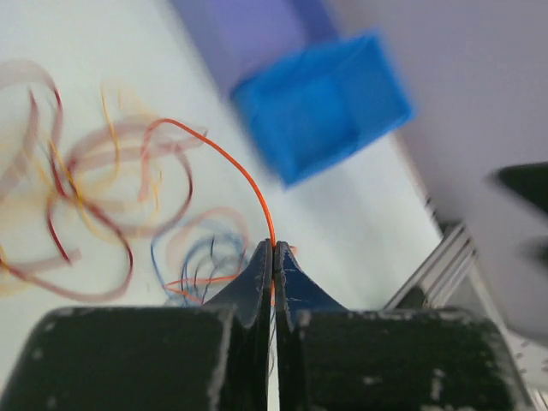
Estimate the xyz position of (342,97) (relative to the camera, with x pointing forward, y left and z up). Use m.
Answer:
(0.601, -0.119, 0.200)

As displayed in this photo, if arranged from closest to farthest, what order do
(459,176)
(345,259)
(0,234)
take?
(0,234)
(345,259)
(459,176)

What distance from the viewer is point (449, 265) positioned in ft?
2.231

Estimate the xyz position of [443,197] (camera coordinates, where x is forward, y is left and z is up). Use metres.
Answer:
(0.732, -0.365, 0.024)

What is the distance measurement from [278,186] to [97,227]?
24.7 centimetres

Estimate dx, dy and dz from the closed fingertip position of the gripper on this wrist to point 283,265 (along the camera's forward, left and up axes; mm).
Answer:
(-38, -4, -1)

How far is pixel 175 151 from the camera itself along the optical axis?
0.428m

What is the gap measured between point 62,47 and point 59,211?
19.1cm

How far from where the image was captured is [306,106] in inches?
21.81

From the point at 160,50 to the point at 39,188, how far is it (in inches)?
9.12

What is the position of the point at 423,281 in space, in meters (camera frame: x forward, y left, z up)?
(0.631, -0.278, -0.138)

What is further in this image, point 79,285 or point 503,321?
point 503,321

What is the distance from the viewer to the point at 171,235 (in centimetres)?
40.7

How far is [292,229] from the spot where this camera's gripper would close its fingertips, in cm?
35.2

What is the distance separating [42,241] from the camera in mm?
338

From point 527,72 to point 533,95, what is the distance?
0.039m

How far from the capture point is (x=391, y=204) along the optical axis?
62.7cm

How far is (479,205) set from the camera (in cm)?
68.5

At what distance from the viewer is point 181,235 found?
1.356 feet

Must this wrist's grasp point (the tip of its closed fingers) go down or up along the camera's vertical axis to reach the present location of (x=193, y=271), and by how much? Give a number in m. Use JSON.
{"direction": "down", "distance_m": 0.060}

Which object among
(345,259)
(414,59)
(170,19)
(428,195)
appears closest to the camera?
(170,19)

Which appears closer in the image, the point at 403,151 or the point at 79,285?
the point at 79,285

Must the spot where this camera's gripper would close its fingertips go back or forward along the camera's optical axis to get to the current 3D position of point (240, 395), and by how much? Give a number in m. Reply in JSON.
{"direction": "back", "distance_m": 0.100}

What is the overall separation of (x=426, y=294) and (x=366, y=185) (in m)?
0.240

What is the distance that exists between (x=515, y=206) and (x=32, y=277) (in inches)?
30.20

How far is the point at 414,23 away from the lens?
608 millimetres
